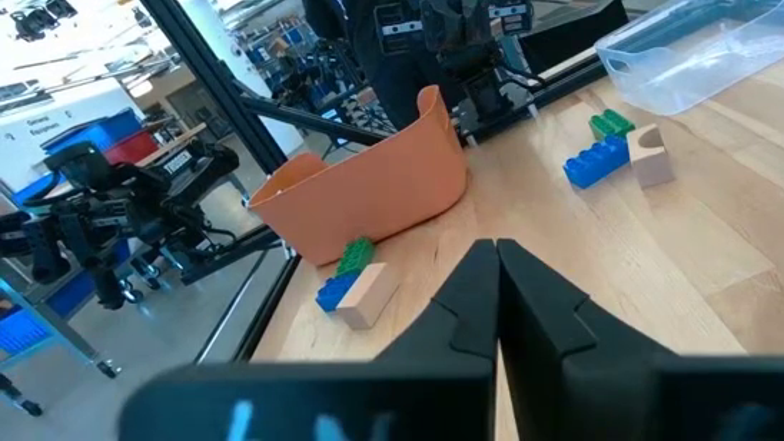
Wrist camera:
To be horizontally centred in the photo, the blue block seen at column 598, row 161 would need to move left.
For the blue block seen at column 598, row 161 to get to the pale tan wooden block seen at column 364, row 302, it must be dragged across the image to the left.
In this photo, the way the blue block seen at column 598, row 161 must go, left or right, to reach the green block seen at column 361, row 248 is left.
The vertical direction in the picture that takes the blue block seen at column 598, row 161 to the pale tan wooden block seen at column 364, row 302 is down.
